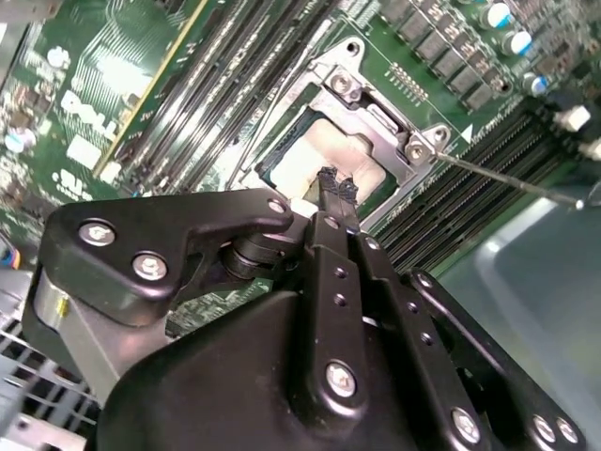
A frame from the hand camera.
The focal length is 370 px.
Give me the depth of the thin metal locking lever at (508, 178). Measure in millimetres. 131mm.
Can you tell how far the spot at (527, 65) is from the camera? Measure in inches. 6in.
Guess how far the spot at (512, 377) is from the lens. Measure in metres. 0.09m.
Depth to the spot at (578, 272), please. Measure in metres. 0.15m.
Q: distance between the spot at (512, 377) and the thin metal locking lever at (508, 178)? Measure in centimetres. 7cm.
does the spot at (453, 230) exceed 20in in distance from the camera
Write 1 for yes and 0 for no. 0
